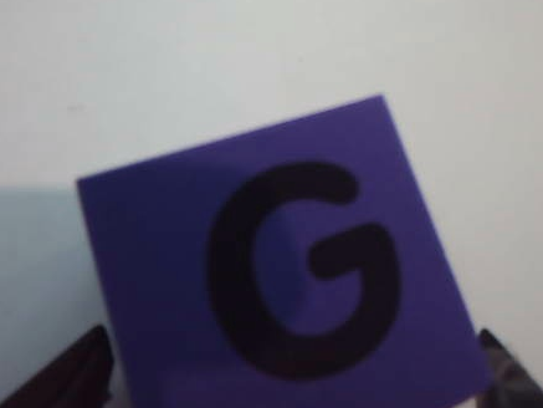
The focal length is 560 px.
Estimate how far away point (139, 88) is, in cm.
13.9
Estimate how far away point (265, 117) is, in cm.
14.5
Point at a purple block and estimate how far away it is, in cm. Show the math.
Pixel: (278, 282)
Edge pixels: (116, 337), (440, 247)
Apparent span = √((440 − 116)² + (337 − 247)²) = 336 px
Actual span ≈ 5.0 cm
Distance from the camera = focal length × actual span ÷ apparent span = 560 × 5.0 ÷ 336 = 8.3 cm
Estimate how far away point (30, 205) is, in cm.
12.5
